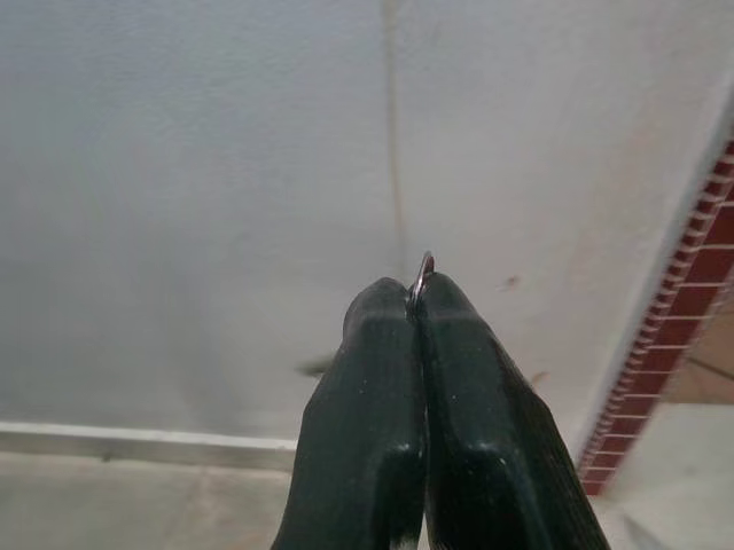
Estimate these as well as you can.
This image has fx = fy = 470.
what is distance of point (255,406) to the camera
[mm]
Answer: Estimated at 807mm.
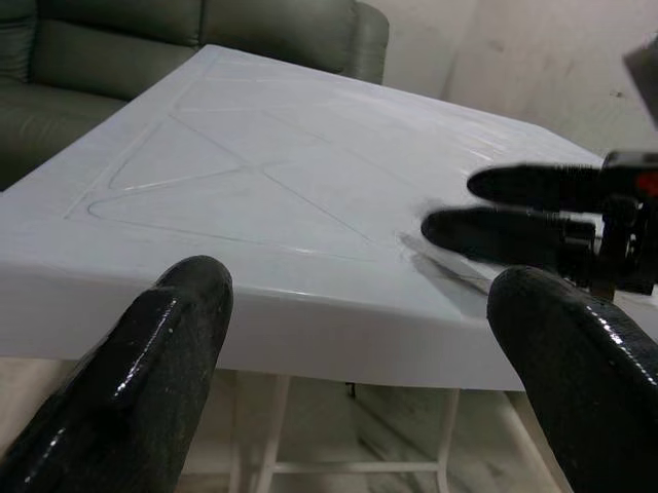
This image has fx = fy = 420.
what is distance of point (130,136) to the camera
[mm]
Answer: Estimated at 262mm.
